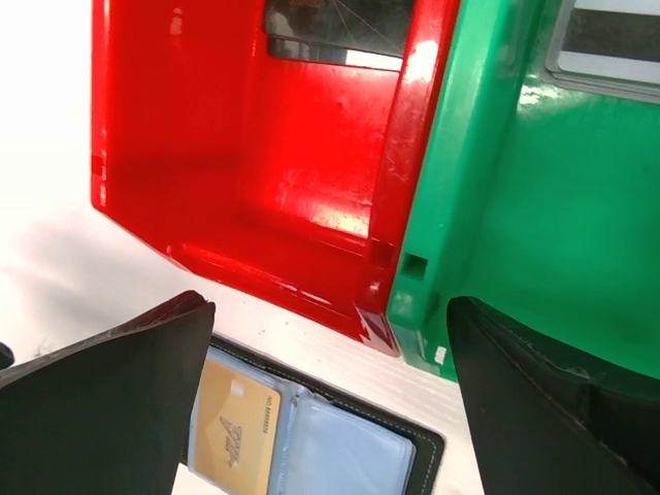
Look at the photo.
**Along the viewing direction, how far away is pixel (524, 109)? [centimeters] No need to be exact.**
16 cm

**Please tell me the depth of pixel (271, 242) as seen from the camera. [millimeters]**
205 mm

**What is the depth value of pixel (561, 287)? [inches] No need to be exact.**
7 in

